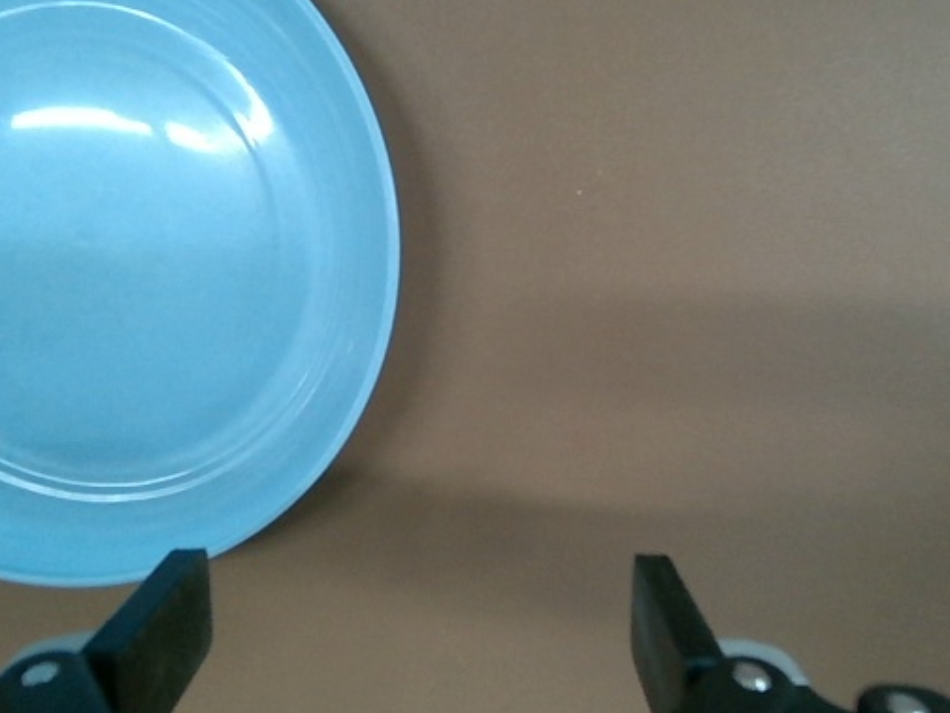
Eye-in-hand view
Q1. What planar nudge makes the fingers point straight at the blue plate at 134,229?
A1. Shift 0.090 m left and 0.076 m up.

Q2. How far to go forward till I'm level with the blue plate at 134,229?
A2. Close to 0.061 m.

